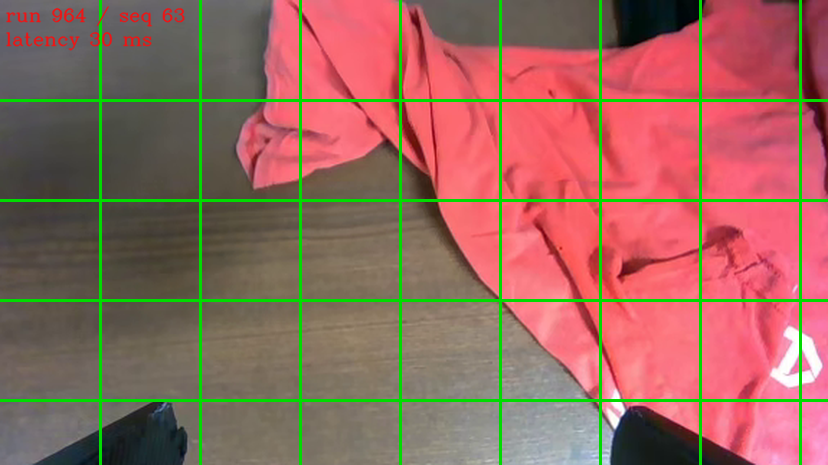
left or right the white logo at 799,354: Right
